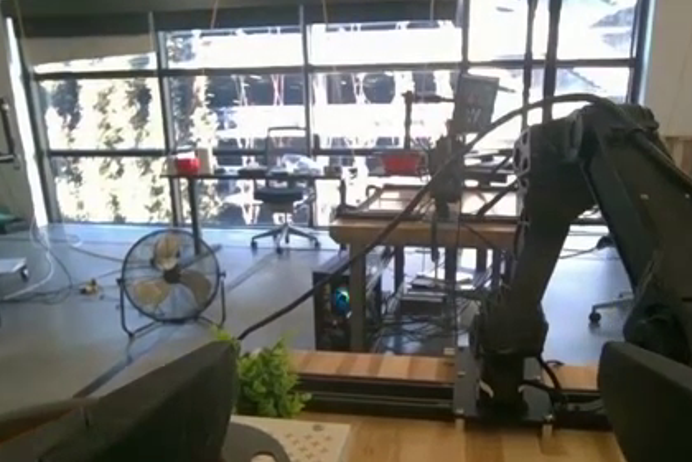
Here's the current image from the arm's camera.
- Would the fan at pixel (172, 274) go between two walls 0.2 m apart?
A. No B. Yes
- A
